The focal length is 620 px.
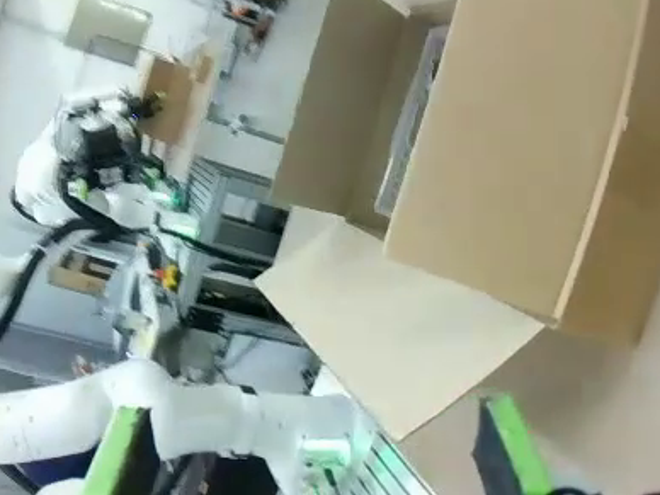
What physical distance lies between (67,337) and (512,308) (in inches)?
199.14

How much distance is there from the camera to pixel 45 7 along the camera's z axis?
5.055 meters

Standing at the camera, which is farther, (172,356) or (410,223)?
(172,356)

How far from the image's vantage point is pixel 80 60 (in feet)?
17.431

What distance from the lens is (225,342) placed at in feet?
7.725

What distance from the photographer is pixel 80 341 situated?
488.7 centimetres

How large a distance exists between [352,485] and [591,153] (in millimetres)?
733

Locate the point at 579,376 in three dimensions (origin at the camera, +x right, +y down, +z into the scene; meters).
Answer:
(0.202, 0.105, 0.463)

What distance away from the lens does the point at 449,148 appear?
1.297 feet

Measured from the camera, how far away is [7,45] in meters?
4.981

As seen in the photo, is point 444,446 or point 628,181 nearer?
point 628,181

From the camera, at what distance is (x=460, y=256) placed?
397 mm

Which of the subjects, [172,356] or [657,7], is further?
[172,356]

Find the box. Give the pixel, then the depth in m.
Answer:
(555, 143), 0.378 m

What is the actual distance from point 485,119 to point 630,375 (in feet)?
0.720

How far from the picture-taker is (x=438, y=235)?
0.399 m

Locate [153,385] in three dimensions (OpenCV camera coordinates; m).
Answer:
(-0.248, 0.198, 0.835)

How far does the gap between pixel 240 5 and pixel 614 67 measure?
4.460 metres
